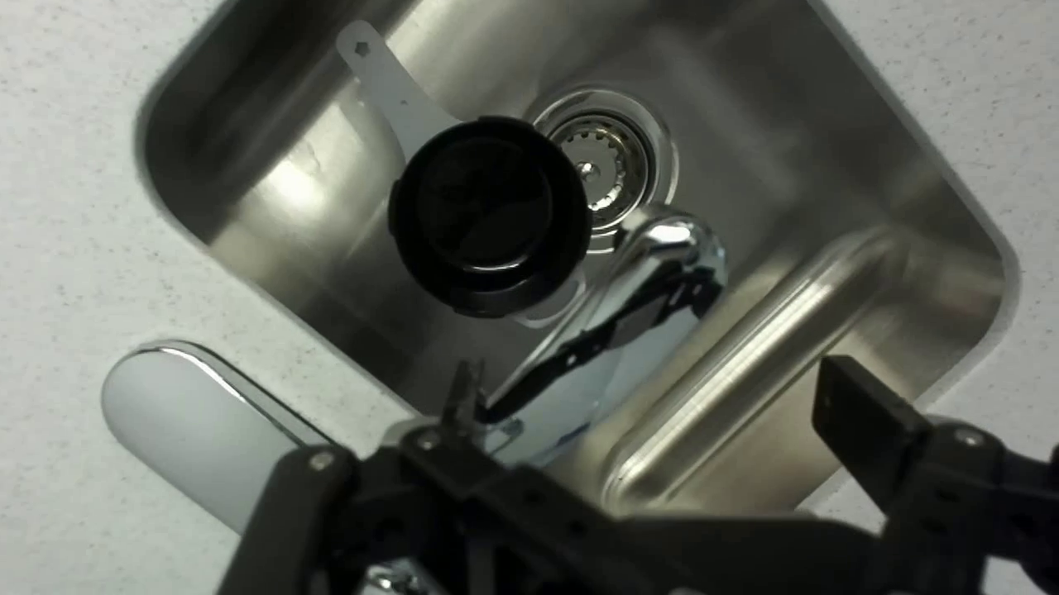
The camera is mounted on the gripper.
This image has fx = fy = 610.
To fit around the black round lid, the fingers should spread 11.1 centimetres.
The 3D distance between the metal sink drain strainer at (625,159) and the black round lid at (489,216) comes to 13.4 centimetres.
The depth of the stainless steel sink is 43.3 centimetres.
